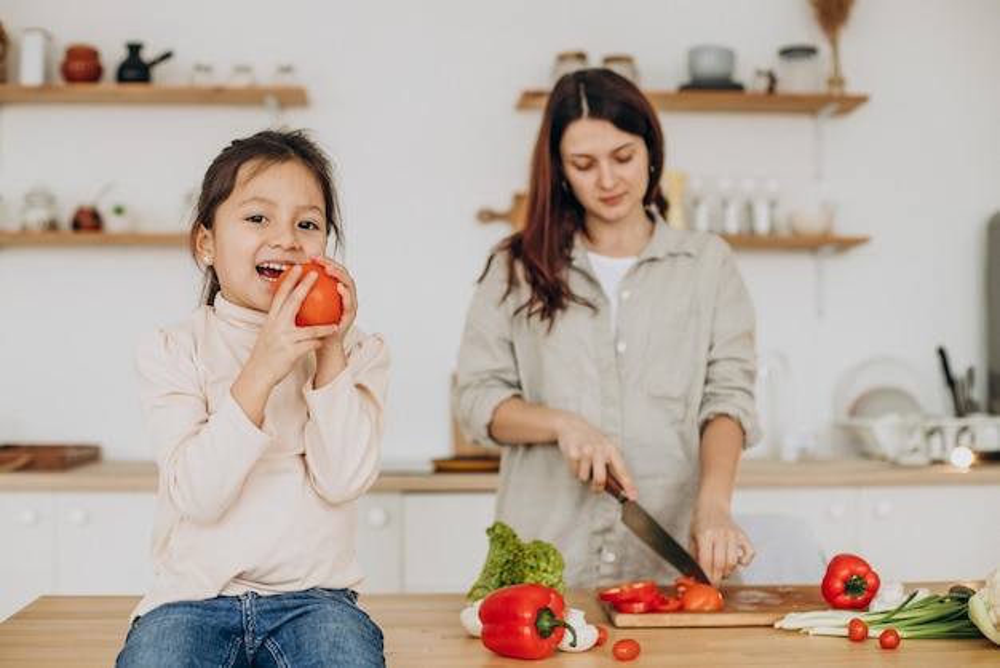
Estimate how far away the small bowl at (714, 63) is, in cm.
367.2
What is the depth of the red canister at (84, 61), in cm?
358.8
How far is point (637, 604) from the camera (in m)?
1.604
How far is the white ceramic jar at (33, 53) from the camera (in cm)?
360.5
